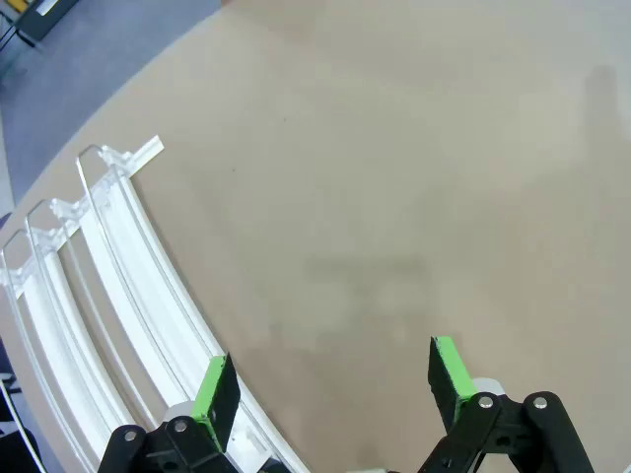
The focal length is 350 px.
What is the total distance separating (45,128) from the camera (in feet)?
3.696

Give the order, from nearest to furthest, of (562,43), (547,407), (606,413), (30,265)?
(547,407) → (606,413) → (562,43) → (30,265)

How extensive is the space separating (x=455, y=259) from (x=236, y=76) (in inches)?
9.26

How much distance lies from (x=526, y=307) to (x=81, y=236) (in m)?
0.380

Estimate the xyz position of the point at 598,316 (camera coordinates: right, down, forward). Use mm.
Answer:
(215, 48, 216)

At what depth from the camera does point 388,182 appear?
0.250m

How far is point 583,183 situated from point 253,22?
1.066 ft

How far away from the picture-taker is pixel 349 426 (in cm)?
23.3

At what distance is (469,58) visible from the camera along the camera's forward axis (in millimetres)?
254

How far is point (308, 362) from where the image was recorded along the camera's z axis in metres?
0.243

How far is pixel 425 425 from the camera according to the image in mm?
226

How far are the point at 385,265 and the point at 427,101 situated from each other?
0.134 m

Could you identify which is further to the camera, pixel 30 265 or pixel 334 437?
pixel 30 265

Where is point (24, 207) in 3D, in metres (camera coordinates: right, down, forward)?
(-0.338, -0.054, 0.301)

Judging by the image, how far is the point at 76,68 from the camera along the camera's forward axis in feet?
3.750

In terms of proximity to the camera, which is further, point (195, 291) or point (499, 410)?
point (195, 291)

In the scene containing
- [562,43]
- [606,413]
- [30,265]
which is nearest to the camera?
[606,413]

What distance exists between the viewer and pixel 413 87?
10.10 inches

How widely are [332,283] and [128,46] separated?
144.1 cm

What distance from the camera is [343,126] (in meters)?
0.260

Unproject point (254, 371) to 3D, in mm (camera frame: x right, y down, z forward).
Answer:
(-49, 85, 247)

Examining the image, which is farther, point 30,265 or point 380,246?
point 30,265

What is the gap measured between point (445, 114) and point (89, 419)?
40.7 cm
